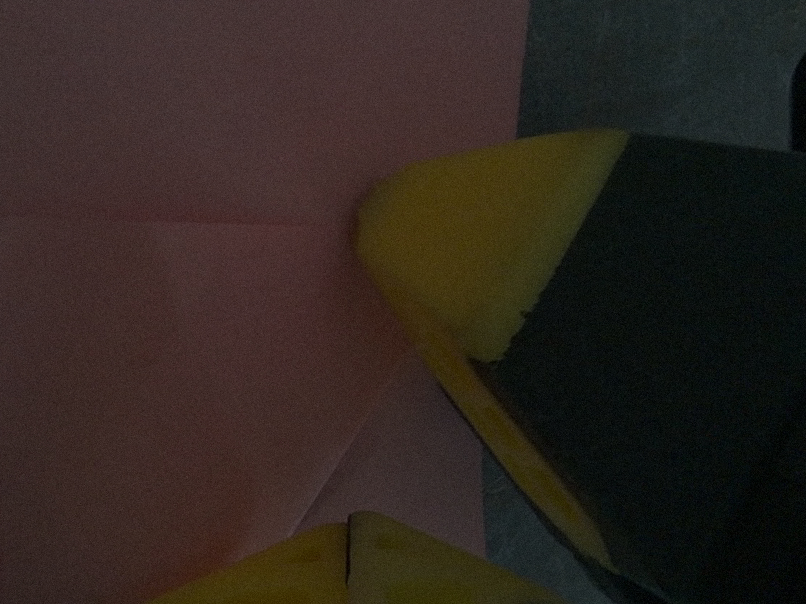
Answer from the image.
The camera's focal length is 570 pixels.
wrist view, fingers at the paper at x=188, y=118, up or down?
up
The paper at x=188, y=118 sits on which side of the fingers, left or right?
left
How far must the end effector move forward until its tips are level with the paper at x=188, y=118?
~12mm
